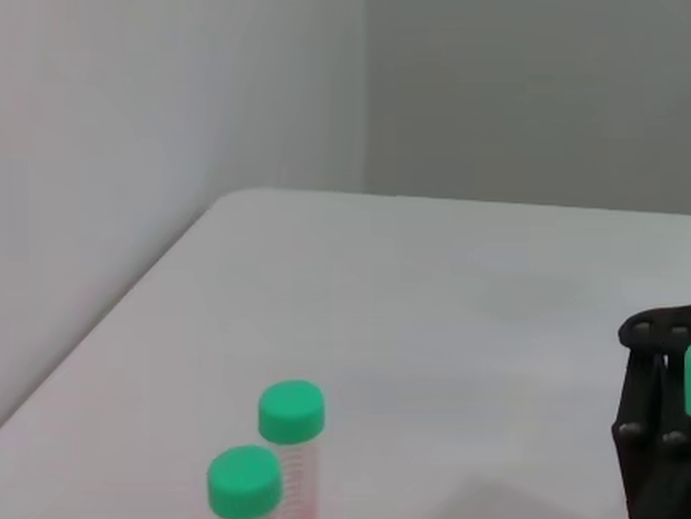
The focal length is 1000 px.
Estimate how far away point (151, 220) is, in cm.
69.8
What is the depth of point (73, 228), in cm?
60.6
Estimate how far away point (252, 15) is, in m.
0.827
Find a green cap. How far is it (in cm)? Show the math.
Pixel: (243, 473)
Opposite edges: (209, 483), (281, 483)
Apparent span = 281 - 209 = 72 px
Actual span: about 2.2 cm
Depth = focal length * actual span / apparent span = 1000 * 2.2 / 72 = 30.6 cm
